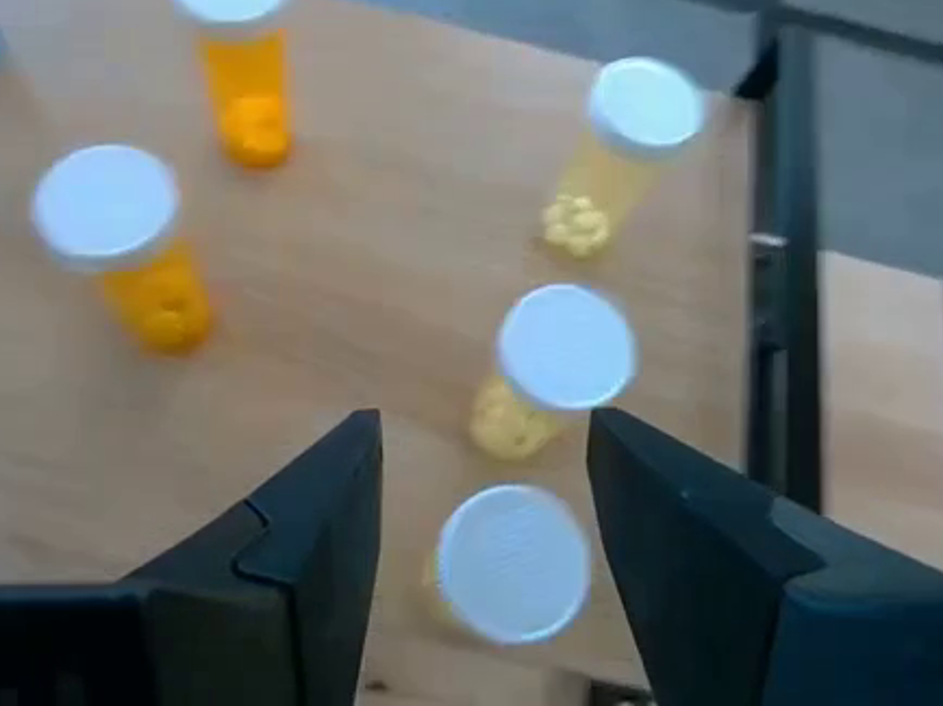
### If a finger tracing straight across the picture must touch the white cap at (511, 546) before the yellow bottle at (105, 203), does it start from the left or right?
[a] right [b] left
[a] right

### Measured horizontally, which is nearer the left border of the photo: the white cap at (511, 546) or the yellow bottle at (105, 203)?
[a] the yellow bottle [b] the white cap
[a] the yellow bottle

